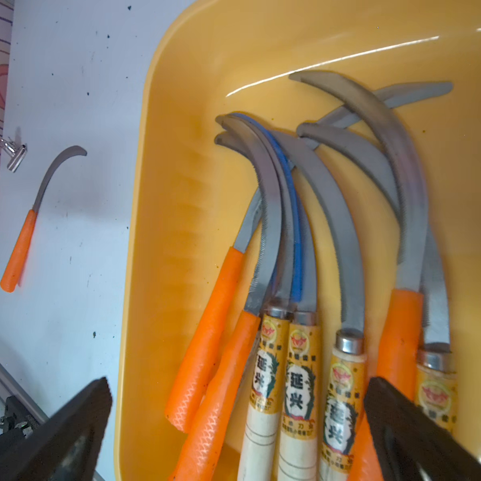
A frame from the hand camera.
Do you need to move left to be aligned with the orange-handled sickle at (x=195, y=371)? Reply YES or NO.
YES

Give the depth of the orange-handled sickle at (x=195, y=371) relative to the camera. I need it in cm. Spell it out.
twenty-two centimetres

